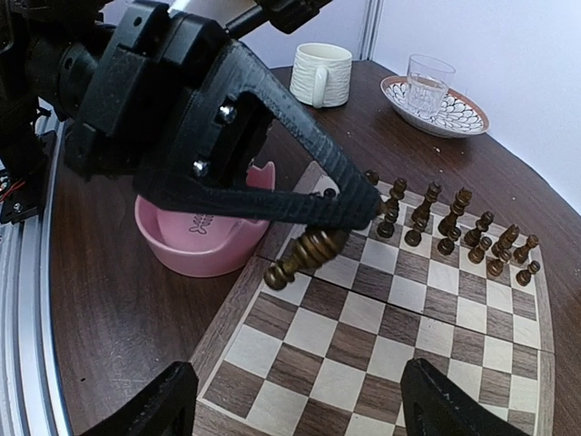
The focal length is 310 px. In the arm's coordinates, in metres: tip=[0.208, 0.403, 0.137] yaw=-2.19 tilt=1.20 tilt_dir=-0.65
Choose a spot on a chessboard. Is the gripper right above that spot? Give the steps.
Chessboard: pixel (305, 359)
Going straight down, the gripper lands at: (288, 418)
Error right in the picture ≈ 0.011 m
Error up in the picture ≈ 0.041 m
Picture right, in the arm's axes = (cos(yaw), sin(yaw)) = (cos(-2.19), sin(-2.19)) = (-0.580, -0.814)
Picture up, in the arm's axes = (-sin(yaw), cos(yaw)) = (0.814, -0.580)
Move = error right × picture right + error up × picture up = 0.011 × (-0.580, -0.814) + 0.041 × (0.814, -0.580) = (0.027, -0.033) m
New position = tip + move = (0.208, 0.403) + (0.027, -0.033) = (0.235, 0.370) m
Length of the move = √(0.027² + (-0.033)²) = 0.043 m
Lined up (within 0.02 m)? 0.043 ≥ 0.02, so no
